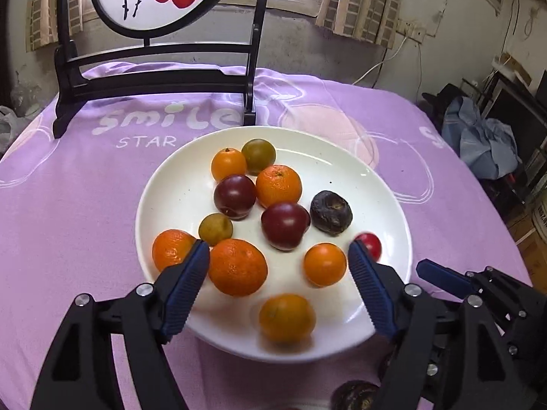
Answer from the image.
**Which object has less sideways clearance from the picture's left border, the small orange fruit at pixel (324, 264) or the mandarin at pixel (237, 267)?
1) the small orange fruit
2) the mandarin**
2) the mandarin

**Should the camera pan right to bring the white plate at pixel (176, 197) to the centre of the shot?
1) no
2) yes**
1) no

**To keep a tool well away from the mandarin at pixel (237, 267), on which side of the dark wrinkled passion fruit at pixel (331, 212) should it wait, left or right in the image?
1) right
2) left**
1) right

